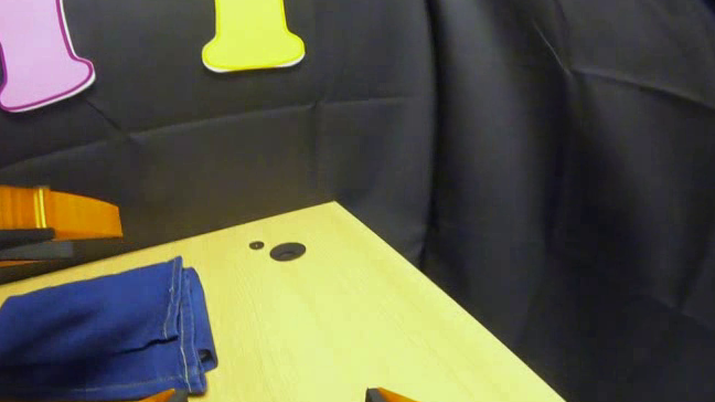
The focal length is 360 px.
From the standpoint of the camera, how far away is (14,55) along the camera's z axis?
27.5cm

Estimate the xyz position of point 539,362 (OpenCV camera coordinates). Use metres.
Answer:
(0.422, 0.364, 0.625)

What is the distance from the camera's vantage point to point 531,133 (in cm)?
59.3

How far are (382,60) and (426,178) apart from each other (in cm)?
30.7

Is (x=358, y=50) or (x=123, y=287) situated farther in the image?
(x=358, y=50)

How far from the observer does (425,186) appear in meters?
0.790

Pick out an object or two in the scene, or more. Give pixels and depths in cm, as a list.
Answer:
- folded jeans (97, 331): 30.0 cm

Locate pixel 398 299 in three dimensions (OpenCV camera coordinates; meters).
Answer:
(0.055, 0.134, 0.418)

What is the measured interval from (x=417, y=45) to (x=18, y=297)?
867 millimetres

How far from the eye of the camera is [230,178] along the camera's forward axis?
0.548m

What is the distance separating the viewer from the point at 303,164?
0.607 m

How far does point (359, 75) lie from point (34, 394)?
711 millimetres

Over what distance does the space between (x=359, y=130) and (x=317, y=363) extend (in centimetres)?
45.9

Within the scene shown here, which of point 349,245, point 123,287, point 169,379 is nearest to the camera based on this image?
point 169,379

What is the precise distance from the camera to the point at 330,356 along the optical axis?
0.333 meters

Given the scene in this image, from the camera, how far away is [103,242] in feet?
1.535

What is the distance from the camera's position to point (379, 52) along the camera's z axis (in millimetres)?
594
